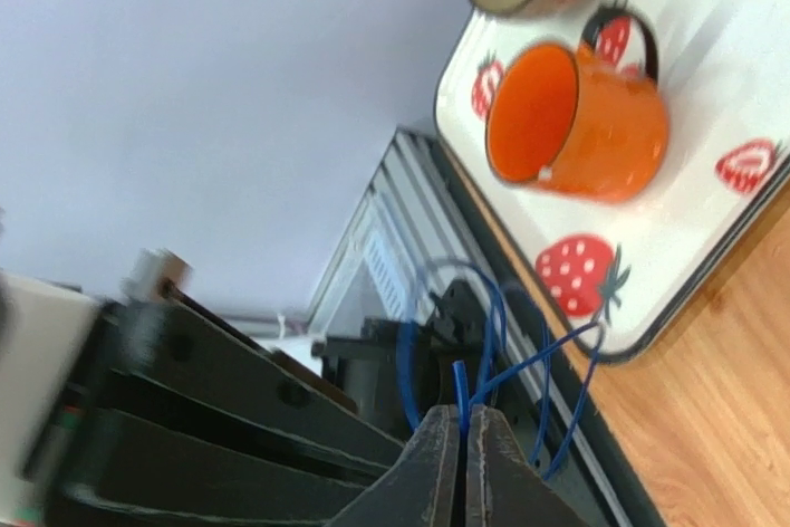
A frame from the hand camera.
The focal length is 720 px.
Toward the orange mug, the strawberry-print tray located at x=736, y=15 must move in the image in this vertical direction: down.
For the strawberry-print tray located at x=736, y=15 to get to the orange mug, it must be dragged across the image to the left.
